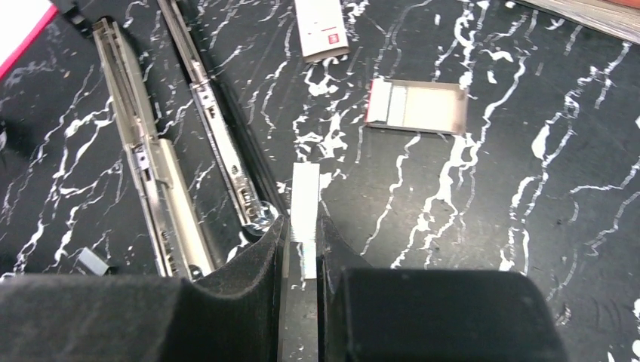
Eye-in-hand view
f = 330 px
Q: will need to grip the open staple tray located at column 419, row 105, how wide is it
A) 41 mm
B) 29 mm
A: A
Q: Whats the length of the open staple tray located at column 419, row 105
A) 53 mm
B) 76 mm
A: B
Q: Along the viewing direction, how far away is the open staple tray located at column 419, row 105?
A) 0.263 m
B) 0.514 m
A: A
